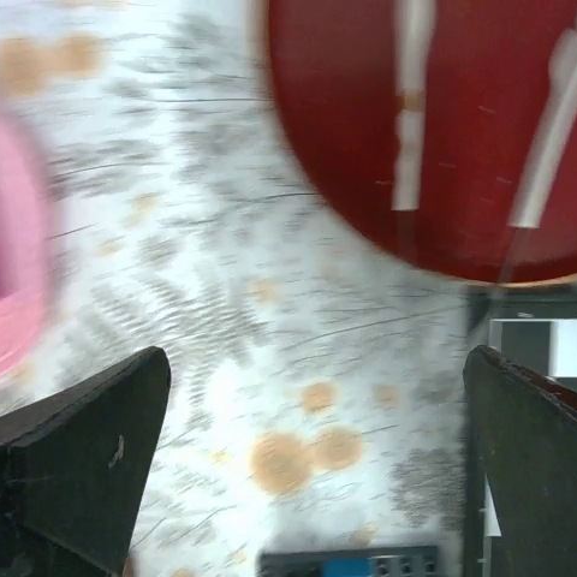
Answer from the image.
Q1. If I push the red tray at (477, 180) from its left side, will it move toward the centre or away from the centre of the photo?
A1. away from the centre

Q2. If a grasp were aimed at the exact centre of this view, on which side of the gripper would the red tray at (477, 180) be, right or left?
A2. right

